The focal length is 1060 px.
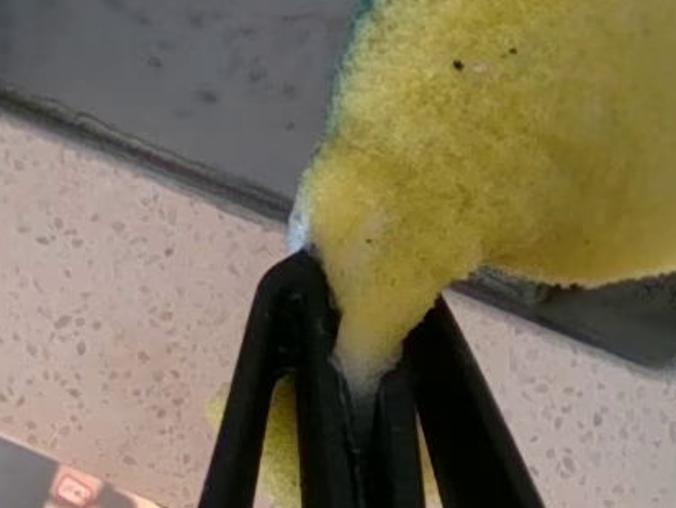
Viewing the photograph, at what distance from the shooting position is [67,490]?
0.989m

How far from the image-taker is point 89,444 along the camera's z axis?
1.139 ft

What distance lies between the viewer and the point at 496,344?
0.347 metres

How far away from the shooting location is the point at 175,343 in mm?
348

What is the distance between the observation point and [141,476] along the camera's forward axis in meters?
0.346

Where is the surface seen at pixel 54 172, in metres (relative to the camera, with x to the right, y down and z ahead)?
(-0.096, -0.027, 0.351)

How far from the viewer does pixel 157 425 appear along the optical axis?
1.137 ft

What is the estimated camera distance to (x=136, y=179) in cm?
35.1

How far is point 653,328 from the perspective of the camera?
37.6cm

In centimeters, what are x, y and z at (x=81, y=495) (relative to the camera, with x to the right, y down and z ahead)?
(-25.2, 23.5, 99.1)

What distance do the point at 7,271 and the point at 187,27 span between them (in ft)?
0.870
